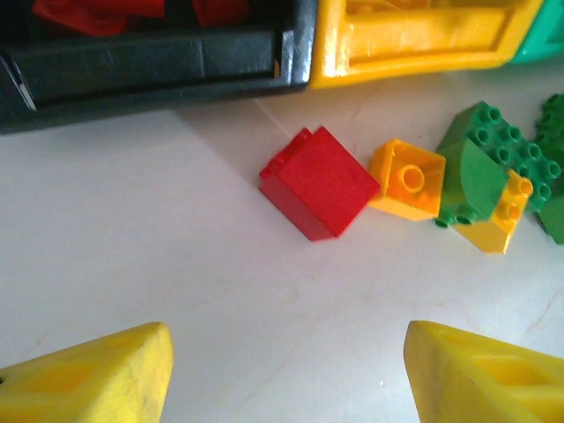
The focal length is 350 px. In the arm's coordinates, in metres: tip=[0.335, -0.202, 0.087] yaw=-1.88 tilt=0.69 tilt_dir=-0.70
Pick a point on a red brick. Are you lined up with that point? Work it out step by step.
Red brick: at (319, 183)
Where the gripper would land if lowered vertically: (243, 313)
Error right in the image ≈ 0.026 m
Error up in the image ≈ 0.054 m
Image right, in the arm's axes = (cos(yaw), sin(yaw)) = (cos(-1.88), sin(-1.88)) = (-0.304, -0.953)
Image up, in the arm's axes = (-sin(yaw), cos(yaw)) = (0.953, -0.304)
Move = error right × image right + error up × image up = 0.026 × (-0.304, -0.953) + 0.054 × (0.953, -0.304) = (0.044, -0.041) m
Goal = tip + move = (0.335, -0.202) + (0.044, -0.041) = (0.379, -0.243) m
Length of the move = √(0.044² + (-0.041)²) = 0.060 m
Lined up (within 0.02 m)? 0.060 ≥ 0.02, so no
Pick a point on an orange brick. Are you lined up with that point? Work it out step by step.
Orange brick: at (406, 178)
Where the gripper would land if lowered vertically: (243, 313)
Error right in the image ≈ 0.077 m
Error up in the image ≈ 0.064 m
Image right, in the arm's axes = (cos(yaw), sin(yaw)) = (cos(-1.88), sin(-1.88)) = (-0.304, -0.953)
Image up, in the arm's axes = (-sin(yaw), cos(yaw)) = (0.953, -0.304)
Move = error right × image right + error up × image up = 0.077 × (-0.304, -0.953) + 0.064 × (0.953, -0.304) = (0.038, -0.093) m
Goal = tip + move = (0.335, -0.202) + (0.038, -0.093) = (0.373, -0.295) m
Length of the move = √(0.038² + (-0.093)²) = 0.100 m
Lined up (within 0.02 m)? 0.100 ≥ 0.02, so no
